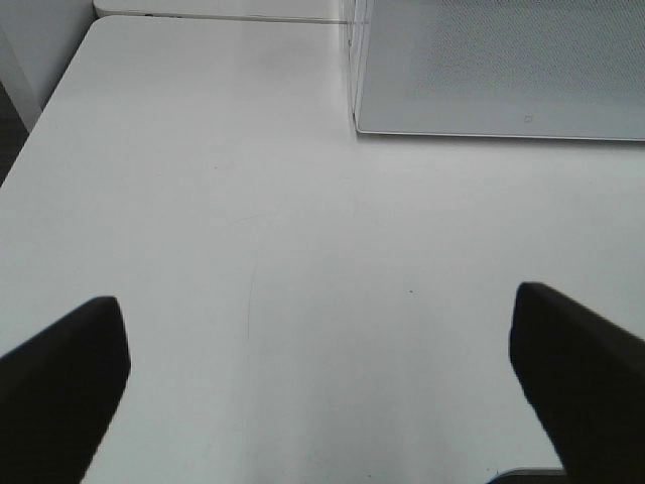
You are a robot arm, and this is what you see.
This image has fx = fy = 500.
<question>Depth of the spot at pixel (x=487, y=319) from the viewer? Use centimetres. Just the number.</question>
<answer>41.5</answer>
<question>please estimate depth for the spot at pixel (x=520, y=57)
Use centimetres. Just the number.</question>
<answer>47.4</answer>
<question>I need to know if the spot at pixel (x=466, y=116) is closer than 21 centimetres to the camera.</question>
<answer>No</answer>
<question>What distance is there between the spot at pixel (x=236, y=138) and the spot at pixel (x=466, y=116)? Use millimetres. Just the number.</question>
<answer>250</answer>
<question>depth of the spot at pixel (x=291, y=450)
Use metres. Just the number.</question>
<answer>0.344</answer>
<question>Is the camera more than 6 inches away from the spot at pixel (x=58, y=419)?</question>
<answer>No</answer>
